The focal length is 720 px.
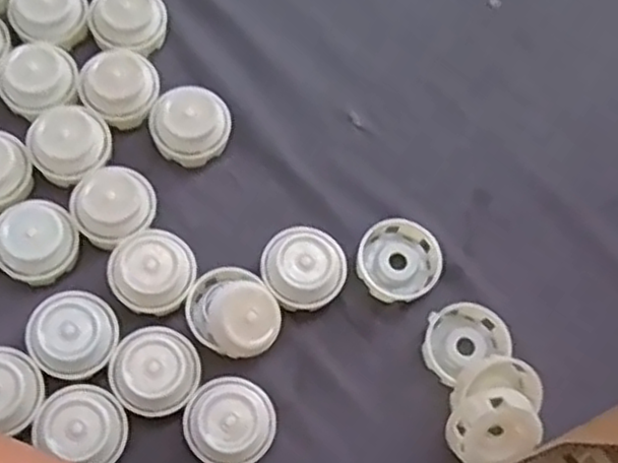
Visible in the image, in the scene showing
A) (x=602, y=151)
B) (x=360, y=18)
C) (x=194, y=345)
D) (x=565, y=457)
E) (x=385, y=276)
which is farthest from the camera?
(x=360, y=18)

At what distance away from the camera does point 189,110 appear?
0.61m

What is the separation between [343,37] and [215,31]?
0.407 feet

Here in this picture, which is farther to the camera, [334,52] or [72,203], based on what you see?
[334,52]

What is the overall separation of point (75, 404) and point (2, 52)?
1.114ft

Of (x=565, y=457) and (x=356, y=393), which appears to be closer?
(x=565, y=457)

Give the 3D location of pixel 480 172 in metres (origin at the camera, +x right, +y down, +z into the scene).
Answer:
(0.151, -0.050, 0.658)

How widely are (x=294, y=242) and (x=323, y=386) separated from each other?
11.6 centimetres

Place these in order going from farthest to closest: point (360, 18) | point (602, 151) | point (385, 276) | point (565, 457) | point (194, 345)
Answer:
point (360, 18) > point (602, 151) > point (385, 276) > point (194, 345) > point (565, 457)

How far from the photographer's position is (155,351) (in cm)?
51.6

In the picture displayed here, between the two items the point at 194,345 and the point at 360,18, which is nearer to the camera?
the point at 194,345

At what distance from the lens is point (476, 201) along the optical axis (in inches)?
25.48

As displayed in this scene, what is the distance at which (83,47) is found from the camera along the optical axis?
0.68 m

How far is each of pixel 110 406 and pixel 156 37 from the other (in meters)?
0.35

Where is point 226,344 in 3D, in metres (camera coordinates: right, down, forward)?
(-0.062, 0.084, 0.521)

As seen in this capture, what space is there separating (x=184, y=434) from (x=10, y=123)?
13.86 inches

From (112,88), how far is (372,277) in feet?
0.91

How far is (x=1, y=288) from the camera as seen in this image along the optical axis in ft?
1.87

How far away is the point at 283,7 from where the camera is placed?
0.74 meters

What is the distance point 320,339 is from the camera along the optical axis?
570 mm

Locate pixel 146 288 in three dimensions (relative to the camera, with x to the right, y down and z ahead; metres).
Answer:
(-0.125, 0.045, 0.543)

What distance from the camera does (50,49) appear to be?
0.64 metres

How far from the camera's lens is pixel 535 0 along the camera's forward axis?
30.17 inches
